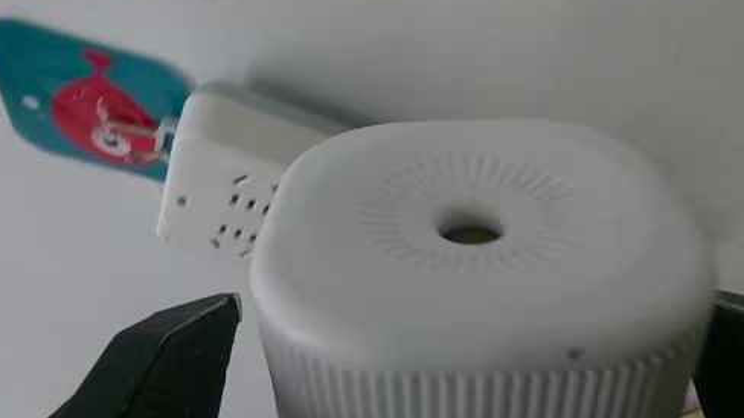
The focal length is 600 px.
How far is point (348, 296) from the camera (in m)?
0.067
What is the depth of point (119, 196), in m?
0.282
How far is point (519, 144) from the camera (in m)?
0.091
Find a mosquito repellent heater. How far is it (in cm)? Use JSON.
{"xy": [479, 325], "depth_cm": 6.3}
